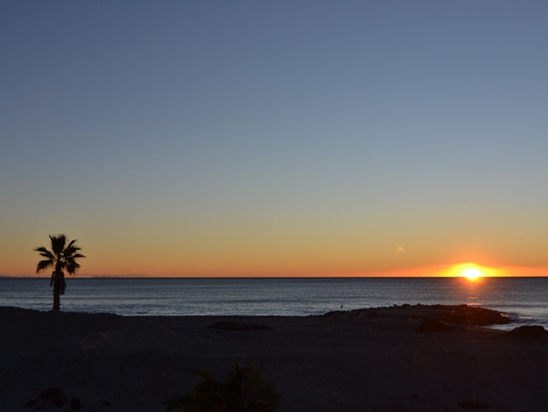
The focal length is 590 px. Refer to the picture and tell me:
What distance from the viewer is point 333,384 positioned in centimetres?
1995

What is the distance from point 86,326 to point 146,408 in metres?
12.0

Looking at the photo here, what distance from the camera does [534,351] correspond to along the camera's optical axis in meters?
22.8

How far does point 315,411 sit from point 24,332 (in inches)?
697

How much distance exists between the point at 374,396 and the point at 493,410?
370cm

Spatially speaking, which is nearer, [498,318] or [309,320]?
[309,320]

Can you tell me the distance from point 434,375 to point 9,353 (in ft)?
58.3

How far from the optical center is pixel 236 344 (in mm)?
28428

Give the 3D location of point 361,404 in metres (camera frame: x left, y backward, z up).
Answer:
(-2.66, -17.97, -6.02)

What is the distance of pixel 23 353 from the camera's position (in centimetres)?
2569

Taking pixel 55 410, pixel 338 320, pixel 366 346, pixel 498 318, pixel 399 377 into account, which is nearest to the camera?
pixel 55 410

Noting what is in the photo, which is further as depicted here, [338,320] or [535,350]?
[338,320]

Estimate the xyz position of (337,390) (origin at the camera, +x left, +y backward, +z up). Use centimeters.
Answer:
(-210, -1954, -607)

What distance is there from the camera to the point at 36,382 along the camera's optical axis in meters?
19.6

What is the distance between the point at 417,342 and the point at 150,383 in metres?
15.9

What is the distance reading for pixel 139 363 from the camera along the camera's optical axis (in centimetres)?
2103

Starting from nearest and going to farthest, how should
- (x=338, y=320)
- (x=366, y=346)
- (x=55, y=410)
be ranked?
(x=55, y=410) → (x=366, y=346) → (x=338, y=320)

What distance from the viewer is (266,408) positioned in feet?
38.2

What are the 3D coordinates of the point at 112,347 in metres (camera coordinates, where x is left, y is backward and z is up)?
(6.48, -23.92, -5.68)

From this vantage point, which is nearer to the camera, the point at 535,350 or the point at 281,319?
the point at 535,350

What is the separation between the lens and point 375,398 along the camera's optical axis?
746 inches

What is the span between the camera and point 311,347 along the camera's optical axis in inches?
1077

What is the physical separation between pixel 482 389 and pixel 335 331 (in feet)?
55.3
